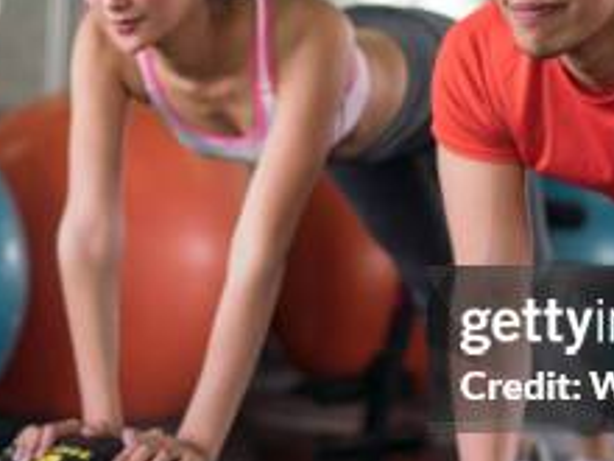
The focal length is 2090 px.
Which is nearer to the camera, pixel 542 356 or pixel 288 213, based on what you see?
pixel 288 213

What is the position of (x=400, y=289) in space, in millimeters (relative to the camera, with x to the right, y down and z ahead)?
(246, 154, 5517)

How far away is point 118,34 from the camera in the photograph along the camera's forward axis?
2883mm

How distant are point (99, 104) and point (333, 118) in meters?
0.36

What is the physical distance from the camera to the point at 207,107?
3.24 meters

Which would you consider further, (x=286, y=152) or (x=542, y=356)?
(x=542, y=356)

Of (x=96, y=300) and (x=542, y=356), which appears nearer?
(x=96, y=300)

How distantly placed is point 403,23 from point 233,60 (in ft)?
2.63

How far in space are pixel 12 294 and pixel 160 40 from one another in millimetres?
1668

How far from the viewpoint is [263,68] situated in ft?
10.3

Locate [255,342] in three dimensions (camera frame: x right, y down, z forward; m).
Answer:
(-0.07, 0.15, 2.90)

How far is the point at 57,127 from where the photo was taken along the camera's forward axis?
16.8 ft

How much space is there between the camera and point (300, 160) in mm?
2969

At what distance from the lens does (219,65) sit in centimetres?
315

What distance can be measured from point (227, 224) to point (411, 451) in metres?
0.88

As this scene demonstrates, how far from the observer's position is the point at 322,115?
304 cm

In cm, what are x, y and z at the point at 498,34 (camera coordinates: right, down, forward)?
(23, -24, 253)

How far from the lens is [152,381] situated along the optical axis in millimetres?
4959

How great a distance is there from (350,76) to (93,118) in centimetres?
52

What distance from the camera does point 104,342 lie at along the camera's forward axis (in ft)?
9.88

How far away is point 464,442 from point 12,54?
3936mm
